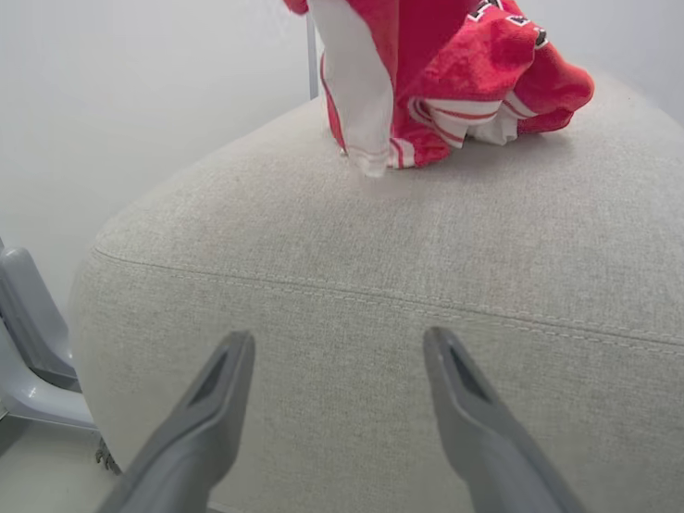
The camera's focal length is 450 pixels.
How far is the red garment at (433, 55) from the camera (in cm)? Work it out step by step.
Physical size ≈ 14.5 cm
Endpoints: (325, 85), (538, 27)
Size in pixels = √((538 - 325)² + (85 - 27)²) = 221 px
Depth = focal length × physical size / size in pixels = 450 × 14.5 / 221 = 29.5 cm
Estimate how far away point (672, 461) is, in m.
0.22
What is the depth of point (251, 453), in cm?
32.6
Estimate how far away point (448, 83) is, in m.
0.30
